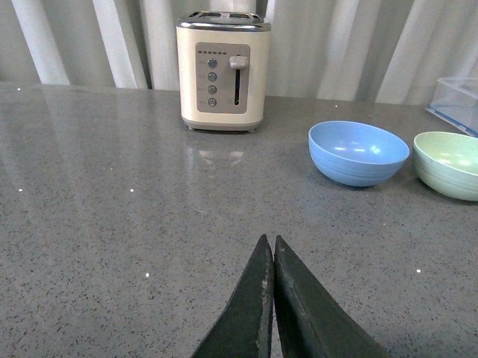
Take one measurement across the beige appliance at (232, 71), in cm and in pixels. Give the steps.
True size ≈ 14.1 cm
Opposite edges: (179, 70), (265, 72)
Apparent size = √((265 - 179)² + (72 - 70)²) = 86 px
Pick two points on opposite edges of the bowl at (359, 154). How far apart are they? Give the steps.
True size ≈ 11.6 cm
Opposite edges: (309, 146), (403, 162)
Apparent size = √((403 - 309)² + (162 - 146)²) = 95 px
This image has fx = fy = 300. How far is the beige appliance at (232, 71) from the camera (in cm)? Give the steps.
Distance from the camera = focal length × true size / apparent size = 300 × 14.1 / 86 = 49.2 cm
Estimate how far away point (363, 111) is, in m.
0.696
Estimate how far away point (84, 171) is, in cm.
41.7
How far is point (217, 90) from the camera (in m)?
0.488
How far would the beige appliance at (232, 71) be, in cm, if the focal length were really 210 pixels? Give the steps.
Distance from the camera = focal length × true size / apparent size = 210 × 14.1 / 86 = 34.4 cm
